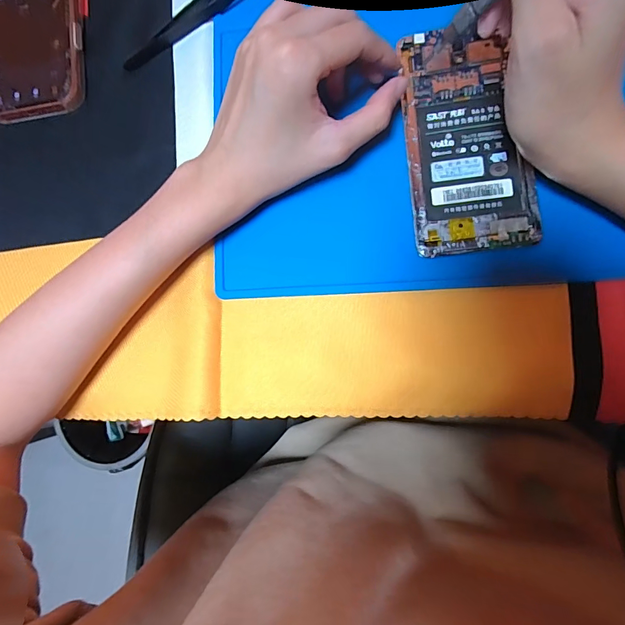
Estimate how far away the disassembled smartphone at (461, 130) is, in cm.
23.2
